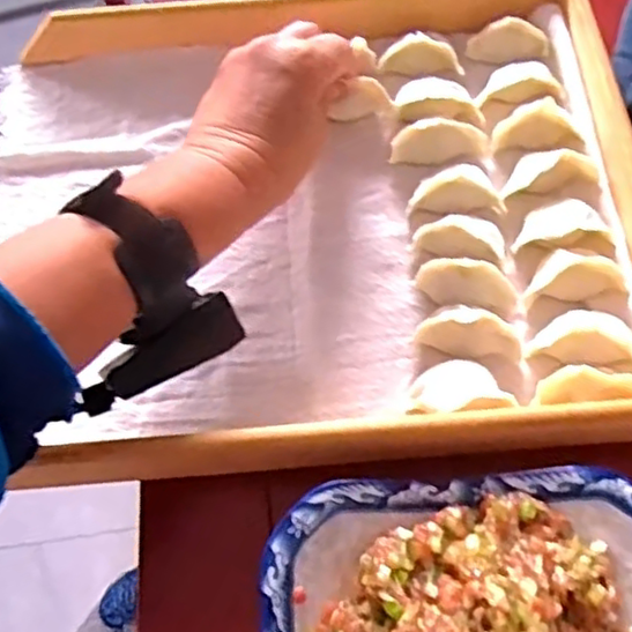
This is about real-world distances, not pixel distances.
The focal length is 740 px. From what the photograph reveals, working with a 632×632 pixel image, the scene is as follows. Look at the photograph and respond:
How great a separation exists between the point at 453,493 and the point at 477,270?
117 millimetres

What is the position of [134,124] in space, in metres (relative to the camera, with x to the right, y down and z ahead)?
(-0.119, -0.126, 0.484)

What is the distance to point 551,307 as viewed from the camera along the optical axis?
0.404m

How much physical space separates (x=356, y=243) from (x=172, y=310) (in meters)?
0.121

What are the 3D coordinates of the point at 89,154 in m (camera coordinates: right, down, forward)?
(-0.146, -0.105, 0.478)

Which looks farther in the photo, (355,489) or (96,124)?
(96,124)

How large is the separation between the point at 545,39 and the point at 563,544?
1.032ft

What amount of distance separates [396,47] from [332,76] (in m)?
0.098

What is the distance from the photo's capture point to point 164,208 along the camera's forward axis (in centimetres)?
34.0

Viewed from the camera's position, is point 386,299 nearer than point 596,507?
No

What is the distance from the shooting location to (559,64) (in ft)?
1.519

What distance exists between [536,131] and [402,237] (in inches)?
4.13

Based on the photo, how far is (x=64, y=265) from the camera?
0.305m

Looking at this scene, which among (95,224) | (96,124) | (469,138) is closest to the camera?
(95,224)

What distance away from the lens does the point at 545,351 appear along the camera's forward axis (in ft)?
1.282

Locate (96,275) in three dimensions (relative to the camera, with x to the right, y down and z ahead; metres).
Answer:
(-0.092, -0.017, 0.315)

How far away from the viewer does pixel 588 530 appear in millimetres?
338

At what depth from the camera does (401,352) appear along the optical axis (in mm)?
400

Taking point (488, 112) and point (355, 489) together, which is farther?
point (488, 112)

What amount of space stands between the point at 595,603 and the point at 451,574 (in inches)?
2.38

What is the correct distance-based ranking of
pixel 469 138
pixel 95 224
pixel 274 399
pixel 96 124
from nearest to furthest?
pixel 95 224 < pixel 274 399 < pixel 469 138 < pixel 96 124

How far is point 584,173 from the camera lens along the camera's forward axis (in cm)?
42.0

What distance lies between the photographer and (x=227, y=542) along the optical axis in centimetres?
38.4
